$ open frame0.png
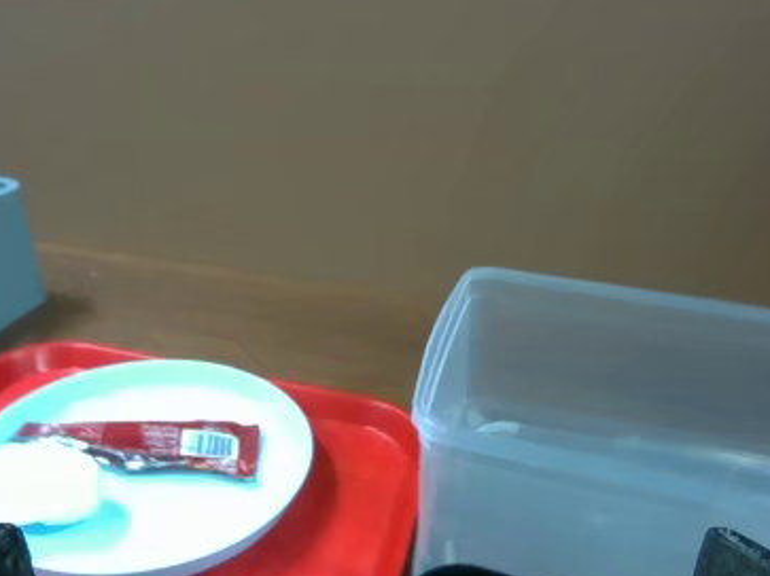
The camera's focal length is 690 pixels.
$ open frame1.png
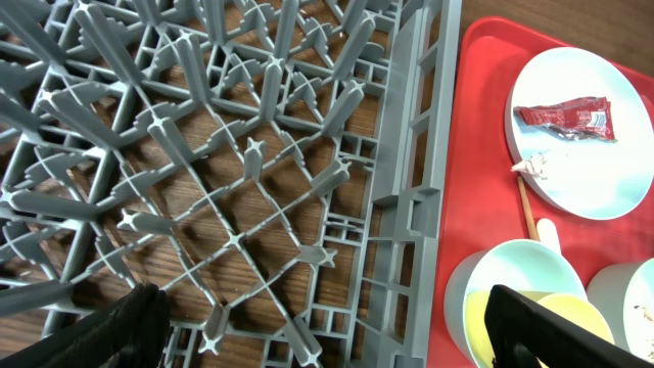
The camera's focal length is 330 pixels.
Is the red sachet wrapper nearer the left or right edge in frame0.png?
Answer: Left
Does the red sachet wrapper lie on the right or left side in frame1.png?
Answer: Right
